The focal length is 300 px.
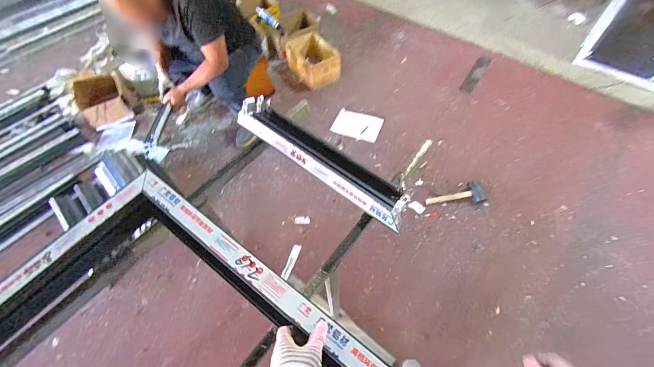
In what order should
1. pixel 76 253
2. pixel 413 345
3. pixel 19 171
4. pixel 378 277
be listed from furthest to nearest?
pixel 19 171, pixel 378 277, pixel 413 345, pixel 76 253

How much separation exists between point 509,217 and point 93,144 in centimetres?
259.8

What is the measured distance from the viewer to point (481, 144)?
199.4 centimetres

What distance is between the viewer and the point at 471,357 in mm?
1287

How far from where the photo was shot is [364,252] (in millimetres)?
1543

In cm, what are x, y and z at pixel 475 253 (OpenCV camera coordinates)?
(76.2, 36.0, 153.1)

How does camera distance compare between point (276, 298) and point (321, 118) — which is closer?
point (276, 298)

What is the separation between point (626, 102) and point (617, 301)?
1.40 m

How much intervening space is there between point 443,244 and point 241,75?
1.45m

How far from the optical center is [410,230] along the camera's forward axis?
1.60 meters

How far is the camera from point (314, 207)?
1.71 meters

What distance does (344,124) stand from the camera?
79.68 inches

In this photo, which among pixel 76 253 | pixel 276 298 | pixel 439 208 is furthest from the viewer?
pixel 439 208

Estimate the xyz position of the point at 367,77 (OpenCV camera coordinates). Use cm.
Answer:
(32.1, -84.0, 235.1)

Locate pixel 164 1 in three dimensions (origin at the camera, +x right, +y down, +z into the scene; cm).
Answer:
(-69.2, -77.7, 127.0)

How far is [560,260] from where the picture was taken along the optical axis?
58.22 inches

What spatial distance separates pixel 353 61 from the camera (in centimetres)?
246.6

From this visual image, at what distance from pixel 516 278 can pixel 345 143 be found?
3.902 ft

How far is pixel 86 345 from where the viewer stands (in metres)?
1.39

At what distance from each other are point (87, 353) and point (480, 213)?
6.747 feet

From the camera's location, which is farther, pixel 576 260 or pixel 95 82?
pixel 95 82

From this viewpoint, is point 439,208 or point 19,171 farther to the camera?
point 19,171

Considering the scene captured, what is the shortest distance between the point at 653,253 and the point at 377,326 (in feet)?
4.48
